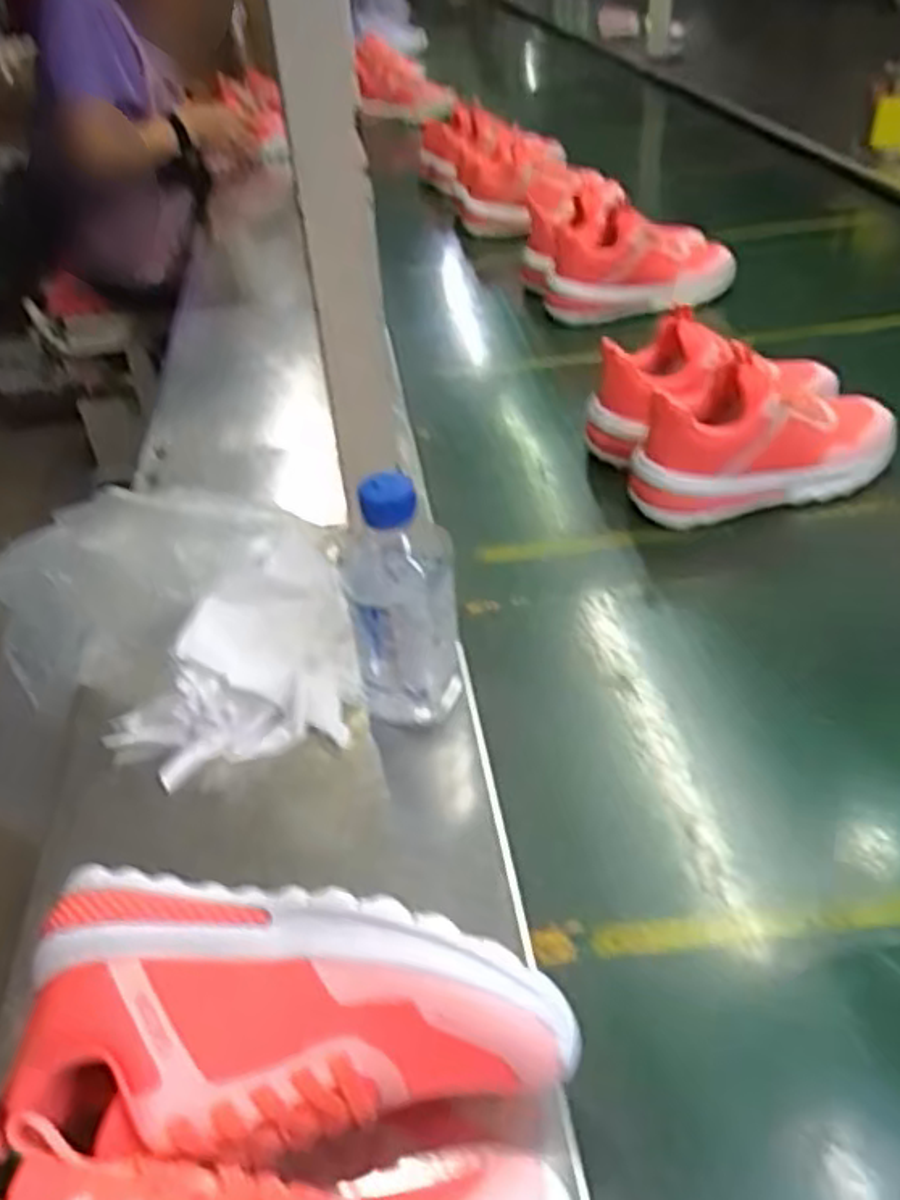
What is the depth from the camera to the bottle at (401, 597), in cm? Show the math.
Edges: (390, 469), (409, 727)
Actual span across the view: about 15.6 cm
Apparent span = sqrt((409 - 390)^2 + (727 - 469)^2) = 259 px
Focal length: about 900 px
Distance from the camera = focal length * actual span / apparent span = 900 * 15.6 / 259 = 54.2 cm
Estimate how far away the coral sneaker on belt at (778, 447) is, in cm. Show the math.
Edges: (627, 471), (896, 417)
Actual span across the view: about 23.0 cm
Apparent span = sqrt((896 - 627)^2 + (471 - 417)^2) = 274 px
Distance from the camera = focal length * actual span / apparent span = 900 * 23.0 / 274 = 75.5 cm
